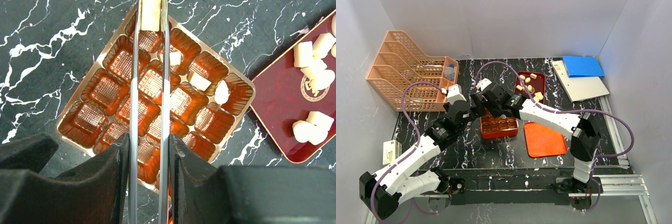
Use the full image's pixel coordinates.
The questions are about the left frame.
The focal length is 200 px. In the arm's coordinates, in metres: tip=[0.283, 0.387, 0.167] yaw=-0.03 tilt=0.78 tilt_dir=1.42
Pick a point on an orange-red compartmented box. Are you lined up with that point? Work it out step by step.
Orange-red compartmented box: at (90, 119)
Where the gripper would land if it went straight down: (141, 117)
Error right in the image: about -0.068 m
Error up in the image: about -0.001 m
Image right, in the arm's axes = (cos(yaw), sin(yaw)) = (cos(-0.03), sin(-0.03)) = (1.000, -0.030)
Image up, in the arm's axes = (-sin(yaw), cos(yaw)) = (0.030, 1.000)
Move = error right * image right + error up * image up = -0.068 * (1.000, -0.030) + (-0.001) * (0.030, 1.000) = (-0.068, 0.001) m
New position = tip + move = (0.283, 0.387) + (-0.068, 0.001) = (0.215, 0.388) m
Length of the move = sqrt((-0.068)^2 + 0.001^2) = 0.068 m
Lined up (within 0.02 m)? 0.068 >= 0.02, so no
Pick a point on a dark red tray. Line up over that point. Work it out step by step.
Dark red tray: at (288, 107)
Where the gripper would land if it went straight down: (141, 117)
Error right in the image: about 0.242 m
Error up in the image: about 0.011 m
Image right, in the arm's axes = (cos(yaw), sin(yaw)) = (cos(-0.03), sin(-0.03)) = (1.000, -0.030)
Image up, in the arm's axes = (-sin(yaw), cos(yaw)) = (0.030, 1.000)
Move = error right * image right + error up * image up = 0.242 * (1.000, -0.030) + 0.011 * (0.030, 1.000) = (0.242, 0.004) m
New position = tip + move = (0.283, 0.387) + (0.242, 0.004) = (0.525, 0.391) m
Length of the move = sqrt(0.242^2 + 0.004^2) = 0.242 m
Lined up before the move (within 0.02 m)? 0.242 >= 0.02, so no
